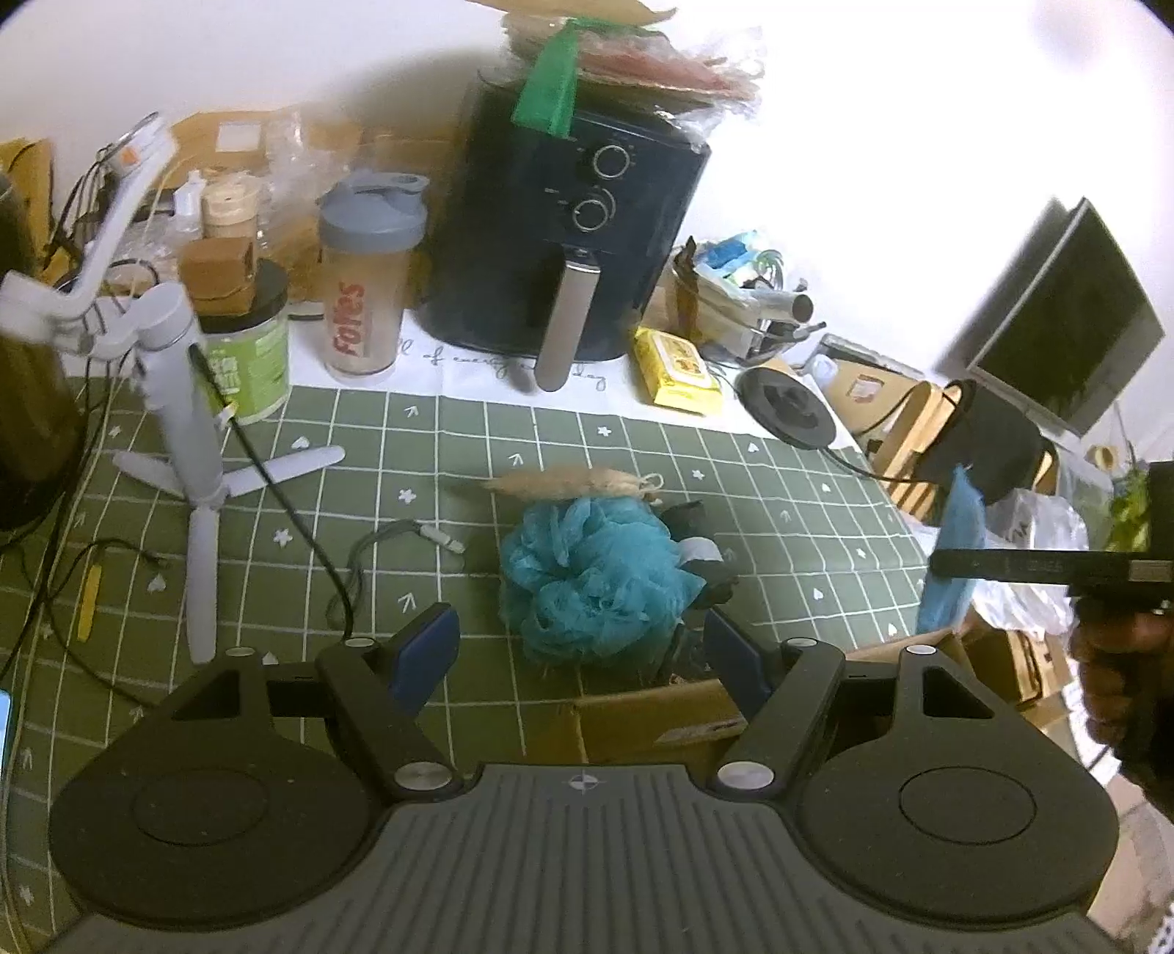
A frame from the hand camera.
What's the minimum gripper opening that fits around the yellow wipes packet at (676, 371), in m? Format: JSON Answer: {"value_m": 0.102}
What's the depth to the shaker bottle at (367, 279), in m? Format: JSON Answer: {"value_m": 0.397}
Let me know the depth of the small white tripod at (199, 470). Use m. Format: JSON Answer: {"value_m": 0.299}
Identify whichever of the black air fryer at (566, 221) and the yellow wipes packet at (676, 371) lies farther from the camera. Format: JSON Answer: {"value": "yellow wipes packet"}
